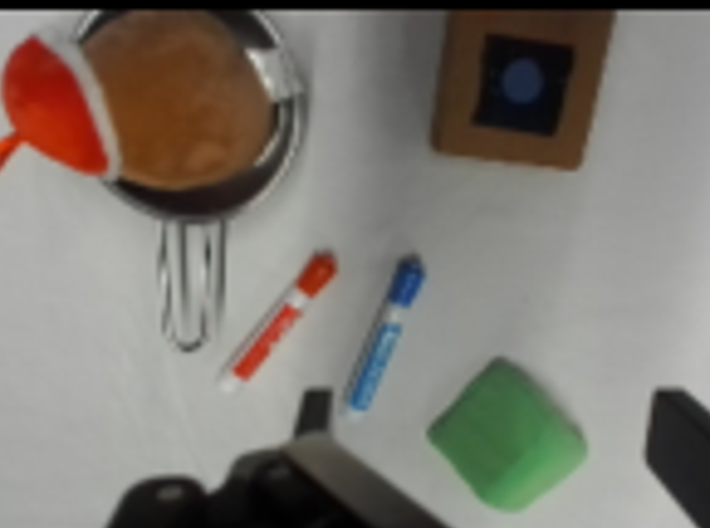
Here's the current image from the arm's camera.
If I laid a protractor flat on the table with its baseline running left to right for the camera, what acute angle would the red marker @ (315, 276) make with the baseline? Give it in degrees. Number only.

52

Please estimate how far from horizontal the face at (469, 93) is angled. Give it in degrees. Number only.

2

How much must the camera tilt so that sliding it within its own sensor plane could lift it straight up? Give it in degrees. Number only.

77

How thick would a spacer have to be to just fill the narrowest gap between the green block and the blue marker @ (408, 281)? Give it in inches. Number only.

1.8

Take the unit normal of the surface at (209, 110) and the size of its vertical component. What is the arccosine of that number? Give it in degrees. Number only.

35

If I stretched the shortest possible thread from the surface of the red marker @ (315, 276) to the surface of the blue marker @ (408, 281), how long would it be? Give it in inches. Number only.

1.4

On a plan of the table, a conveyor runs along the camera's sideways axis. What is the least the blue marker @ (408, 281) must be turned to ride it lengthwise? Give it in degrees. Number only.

69

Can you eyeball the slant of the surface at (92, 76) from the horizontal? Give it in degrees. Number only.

27

